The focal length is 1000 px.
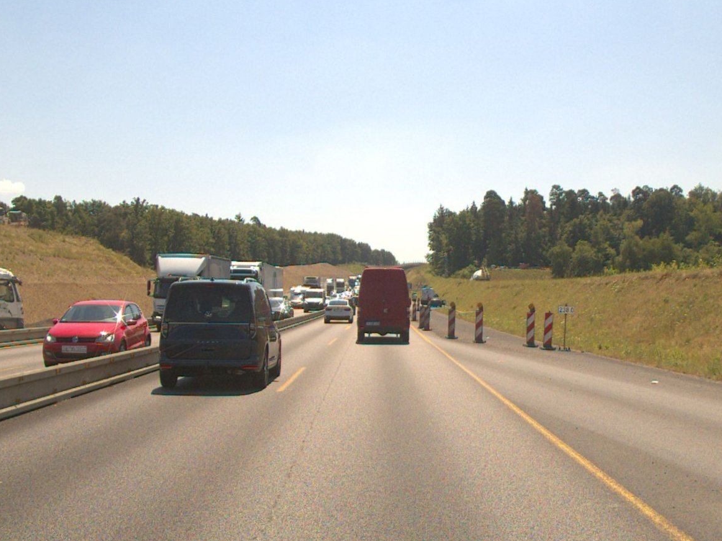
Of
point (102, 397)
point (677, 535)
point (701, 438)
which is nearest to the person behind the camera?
point (677, 535)

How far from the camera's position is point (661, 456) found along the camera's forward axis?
9.96 metres

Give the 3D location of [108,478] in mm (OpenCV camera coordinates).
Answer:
(-2163, 1705, 8673)

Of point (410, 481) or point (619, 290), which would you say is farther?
point (619, 290)

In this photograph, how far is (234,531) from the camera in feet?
21.6

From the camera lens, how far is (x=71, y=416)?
42.9 feet

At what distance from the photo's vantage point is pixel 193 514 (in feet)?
23.9

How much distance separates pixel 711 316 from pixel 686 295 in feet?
18.0

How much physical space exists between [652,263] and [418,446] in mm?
45179

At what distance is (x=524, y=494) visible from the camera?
800 cm

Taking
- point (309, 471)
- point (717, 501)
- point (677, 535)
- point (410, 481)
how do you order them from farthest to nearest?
point (309, 471), point (410, 481), point (717, 501), point (677, 535)

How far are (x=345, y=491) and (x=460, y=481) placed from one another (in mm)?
1102

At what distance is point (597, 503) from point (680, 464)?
87.0 inches

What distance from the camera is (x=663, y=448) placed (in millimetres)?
10480

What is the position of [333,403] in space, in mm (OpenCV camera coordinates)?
(-401, 1886, 14858)

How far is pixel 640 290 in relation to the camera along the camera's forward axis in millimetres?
48761

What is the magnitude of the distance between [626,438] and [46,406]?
7.95m

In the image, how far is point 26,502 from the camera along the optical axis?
762 centimetres

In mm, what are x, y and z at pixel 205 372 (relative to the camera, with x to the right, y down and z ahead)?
(-2424, 1530, 15778)

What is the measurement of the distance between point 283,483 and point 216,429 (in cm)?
376

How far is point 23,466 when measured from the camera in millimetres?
9166

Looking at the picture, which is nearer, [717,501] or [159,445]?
[717,501]

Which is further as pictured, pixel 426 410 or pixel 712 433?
pixel 426 410
